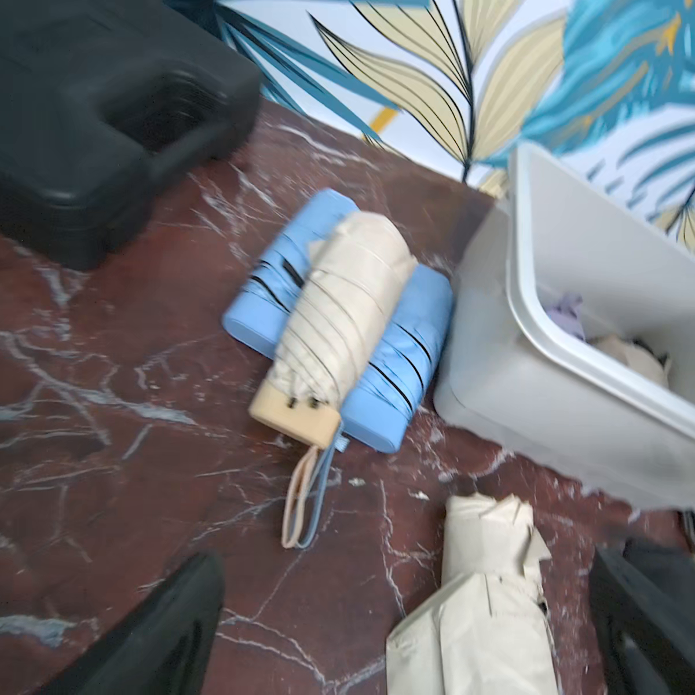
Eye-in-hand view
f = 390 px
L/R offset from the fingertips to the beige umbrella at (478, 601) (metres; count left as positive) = -0.046
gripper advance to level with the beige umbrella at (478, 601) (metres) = 0.080
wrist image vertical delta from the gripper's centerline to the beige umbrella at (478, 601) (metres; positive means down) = 0.144
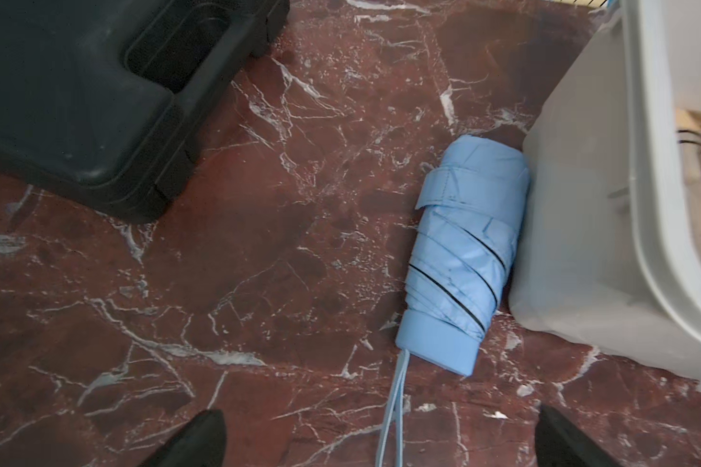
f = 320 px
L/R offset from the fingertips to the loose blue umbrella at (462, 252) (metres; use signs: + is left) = -0.058
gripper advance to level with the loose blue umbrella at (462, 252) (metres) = 0.127
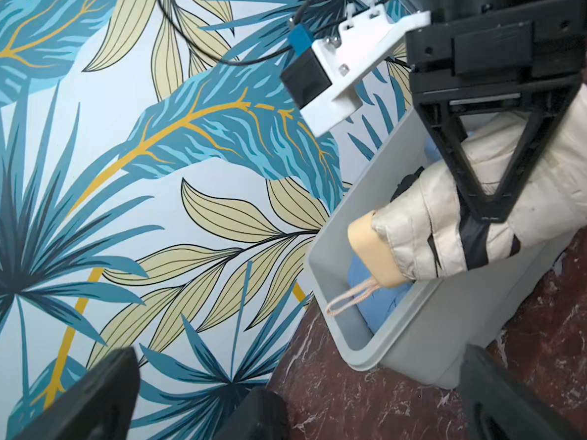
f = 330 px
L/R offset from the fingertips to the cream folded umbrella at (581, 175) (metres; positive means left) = -0.139
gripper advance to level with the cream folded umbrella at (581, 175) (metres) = 0.081
